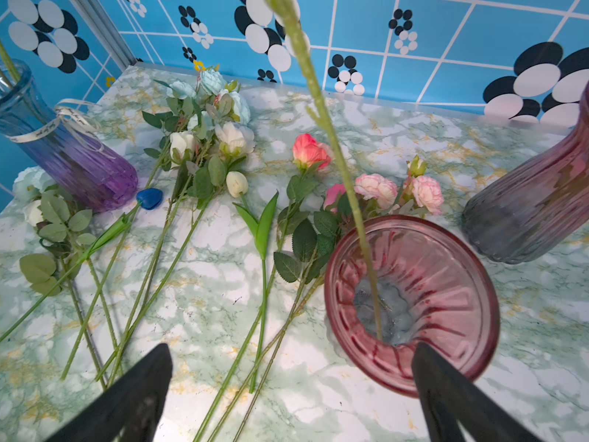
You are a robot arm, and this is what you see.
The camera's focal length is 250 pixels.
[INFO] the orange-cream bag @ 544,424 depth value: not in the image
[INFO] pink vase pixel: 453,275
[INFO] counter position in the image: 549,363
[INFO] which farther pixel 358,73 vs pixel 171,321: pixel 358,73
